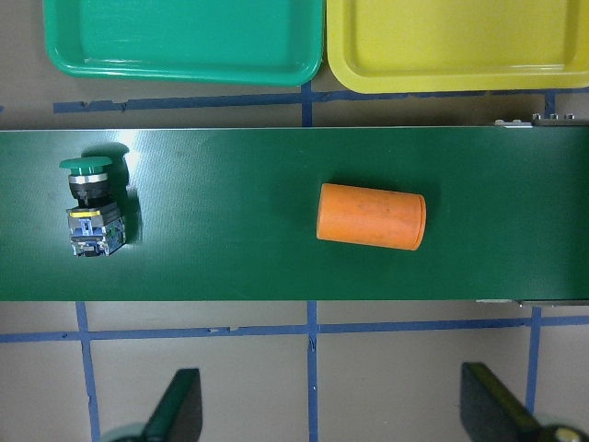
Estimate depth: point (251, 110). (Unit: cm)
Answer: 41.7
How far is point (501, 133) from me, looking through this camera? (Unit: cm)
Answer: 35.0
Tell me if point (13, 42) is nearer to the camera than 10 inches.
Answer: no
